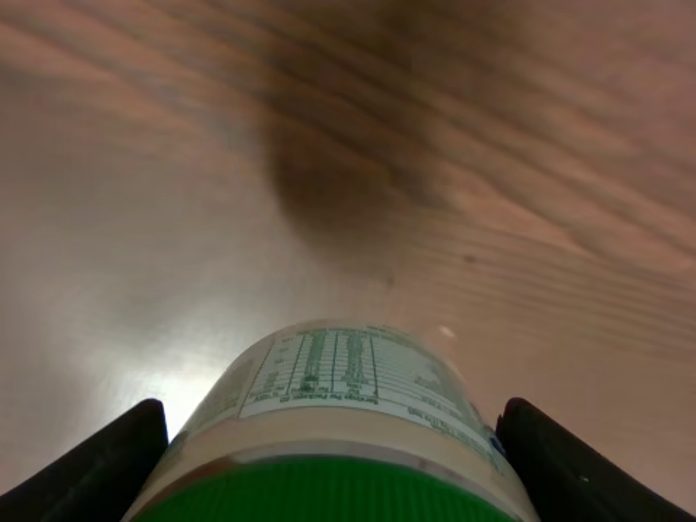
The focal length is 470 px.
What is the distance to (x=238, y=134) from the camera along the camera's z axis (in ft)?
0.620

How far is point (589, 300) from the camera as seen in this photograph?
239 mm

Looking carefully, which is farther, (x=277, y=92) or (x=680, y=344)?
(x=680, y=344)

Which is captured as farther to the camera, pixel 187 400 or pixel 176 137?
pixel 187 400

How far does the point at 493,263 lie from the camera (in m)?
0.224

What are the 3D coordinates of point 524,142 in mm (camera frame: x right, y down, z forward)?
(78, -53, 214)

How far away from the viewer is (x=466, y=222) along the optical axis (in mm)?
217

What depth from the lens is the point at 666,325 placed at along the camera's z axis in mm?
252

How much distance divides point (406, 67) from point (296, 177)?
6.5cm

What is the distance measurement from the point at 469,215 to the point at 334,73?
0.086 meters

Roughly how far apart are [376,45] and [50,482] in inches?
7.23

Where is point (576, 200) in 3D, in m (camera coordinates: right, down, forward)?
(0.106, -0.028, 0.225)

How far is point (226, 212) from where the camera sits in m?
0.195

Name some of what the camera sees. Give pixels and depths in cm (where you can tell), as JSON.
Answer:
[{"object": "green cap", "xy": [334, 499], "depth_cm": 5.6}, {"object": "printed nutrition label", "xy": [341, 369]}]

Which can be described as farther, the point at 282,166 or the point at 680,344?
the point at 680,344

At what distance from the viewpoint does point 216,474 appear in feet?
0.199

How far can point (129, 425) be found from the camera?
0.082 m

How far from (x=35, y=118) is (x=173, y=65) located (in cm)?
5.6
